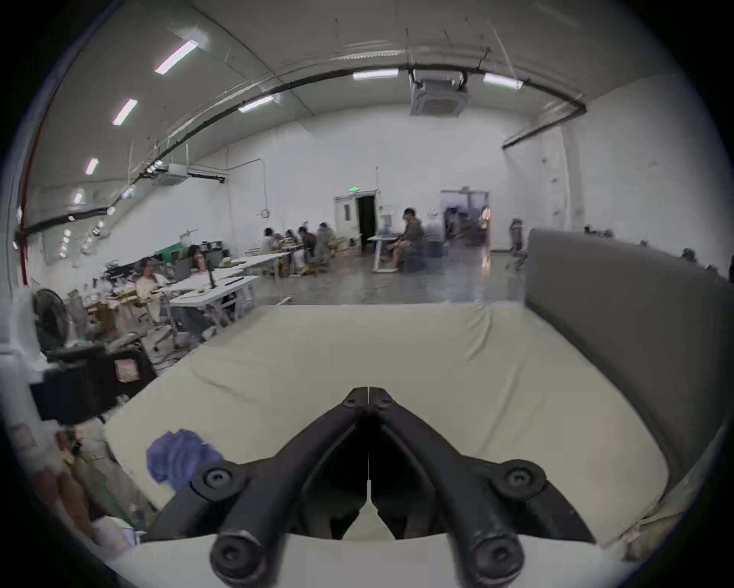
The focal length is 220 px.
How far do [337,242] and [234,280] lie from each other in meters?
4.649

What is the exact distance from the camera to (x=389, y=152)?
6077 millimetres

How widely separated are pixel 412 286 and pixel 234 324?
2910mm

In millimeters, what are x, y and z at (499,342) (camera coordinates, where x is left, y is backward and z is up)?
(-601, -856, -221)

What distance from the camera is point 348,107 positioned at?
18.452 ft

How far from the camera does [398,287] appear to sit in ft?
11.946

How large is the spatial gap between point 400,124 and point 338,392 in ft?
25.806

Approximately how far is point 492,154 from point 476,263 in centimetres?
417.2

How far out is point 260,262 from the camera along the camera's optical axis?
90.81 inches

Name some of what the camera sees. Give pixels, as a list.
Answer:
- grey upholstered panel (618, 301)

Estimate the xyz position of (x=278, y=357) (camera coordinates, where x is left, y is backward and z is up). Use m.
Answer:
(0.397, -0.903, -0.286)

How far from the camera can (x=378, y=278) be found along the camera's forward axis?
4.239m

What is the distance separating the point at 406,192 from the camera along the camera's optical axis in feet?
21.160

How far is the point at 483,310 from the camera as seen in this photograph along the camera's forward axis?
1.205 m

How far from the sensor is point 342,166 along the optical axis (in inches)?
252.22

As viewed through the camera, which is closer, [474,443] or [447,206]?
[474,443]

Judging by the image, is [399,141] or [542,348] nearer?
[542,348]

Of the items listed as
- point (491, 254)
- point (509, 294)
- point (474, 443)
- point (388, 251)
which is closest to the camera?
point (474, 443)
